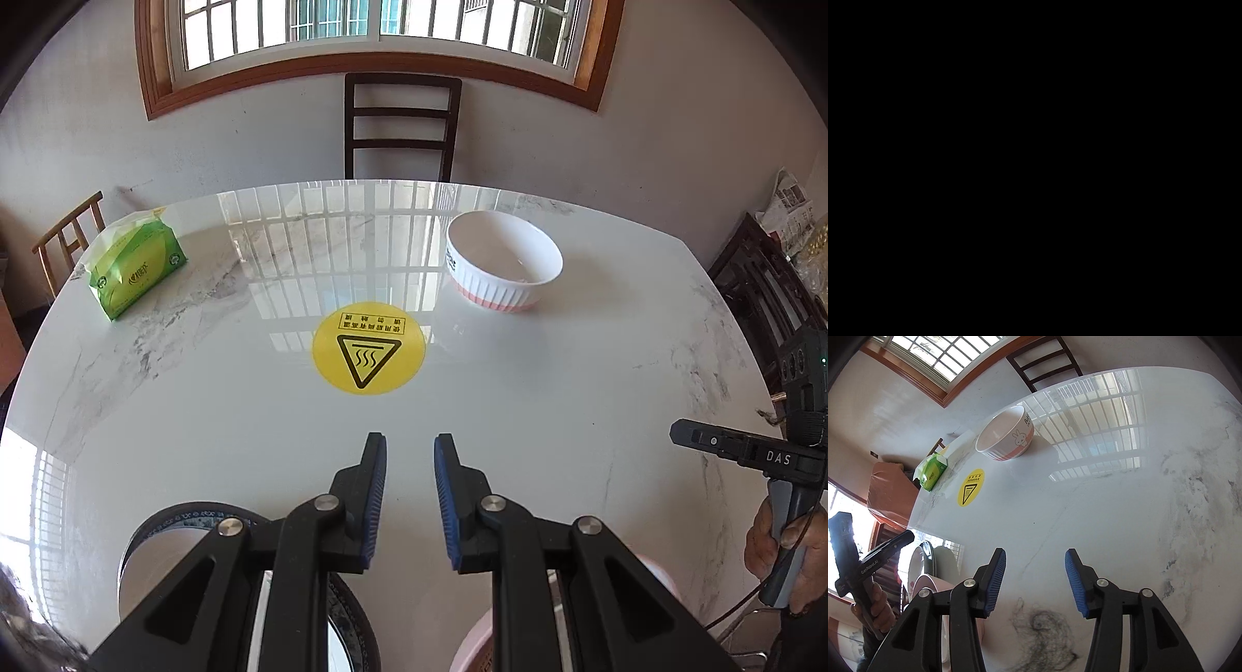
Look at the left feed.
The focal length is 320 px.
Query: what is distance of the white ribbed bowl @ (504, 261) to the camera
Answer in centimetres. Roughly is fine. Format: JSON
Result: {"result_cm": 32}
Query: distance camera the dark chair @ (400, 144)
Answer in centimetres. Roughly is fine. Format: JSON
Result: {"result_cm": 82}
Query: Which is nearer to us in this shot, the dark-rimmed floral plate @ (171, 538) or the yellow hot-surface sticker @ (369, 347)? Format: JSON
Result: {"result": "dark-rimmed floral plate"}
